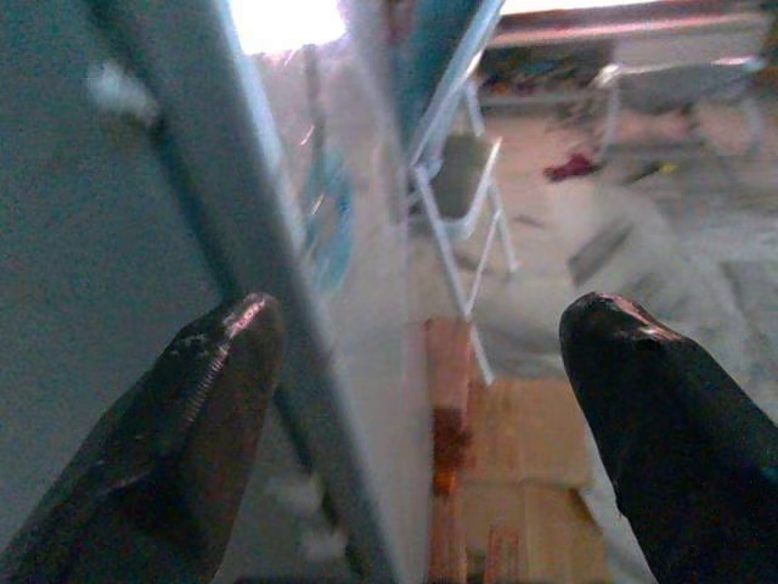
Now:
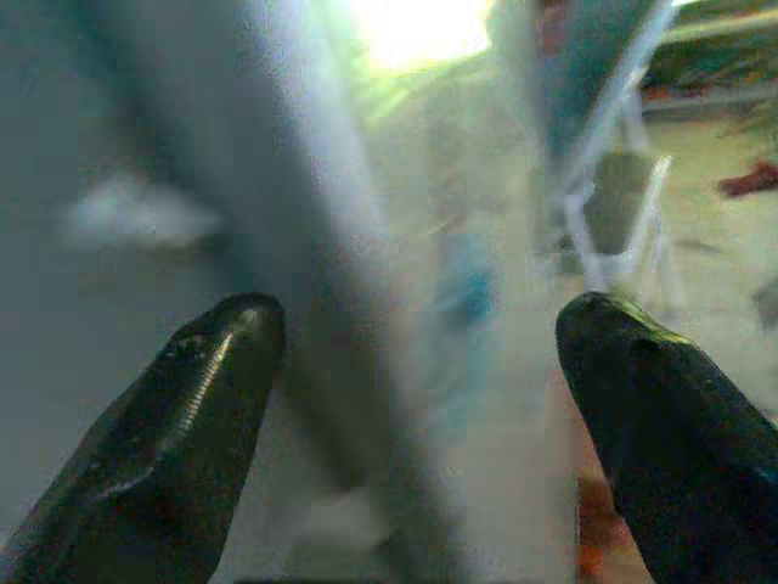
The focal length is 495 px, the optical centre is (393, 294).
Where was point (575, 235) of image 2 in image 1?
[424, 203]
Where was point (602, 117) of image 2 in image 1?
[440, 99]
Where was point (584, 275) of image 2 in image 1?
[433, 238]
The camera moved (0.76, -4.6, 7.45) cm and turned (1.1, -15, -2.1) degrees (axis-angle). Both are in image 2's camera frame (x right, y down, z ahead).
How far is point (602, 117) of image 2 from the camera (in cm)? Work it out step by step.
Same point in image 1: (440, 99)
Lens distortion: small
With the camera's turn undone = (440, 99) rotated by (-1.1, 15, 2.1) degrees = (584, 102)
Disparity in x = 584 - 602 = -18 px
Pixels from centre = 584 - 393 = 191 px
Depth = (focal length · move right - pixels from centre · move ahead) / disparity = (495 · 0.76 - 191 · 7.45) / (-18) = (376.2 - 1422.95) / (-18) = -1046.75 / (-18) = 58.2 cm
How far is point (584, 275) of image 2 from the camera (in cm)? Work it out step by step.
Same point in image 1: (433, 238)
Lens distortion: small
With the camera's turn undone = (433, 238) rotated by (-1.1, 15, 2.1) degrees = (571, 249)
Disparity in y = 249 - 275 = -26 px
Pixels from centre = 249 - 294 = -45 px
Depth = (focal length · move down - pixels from centre · move ahead) / disparity = (495 · (-4.6) - (-45) · 7.45) / (-26) = (-2277 - (-335.25)) / (-26) = -1941.75 / (-26) = 74.7 cm
